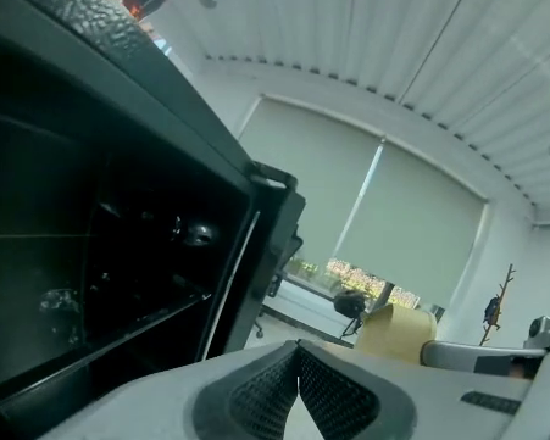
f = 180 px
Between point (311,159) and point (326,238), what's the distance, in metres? About 0.990 m
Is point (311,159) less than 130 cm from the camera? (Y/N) N
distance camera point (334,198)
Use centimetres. About 213.2 cm
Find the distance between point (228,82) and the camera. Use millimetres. About 2384 mm
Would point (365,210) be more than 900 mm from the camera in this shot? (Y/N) Y
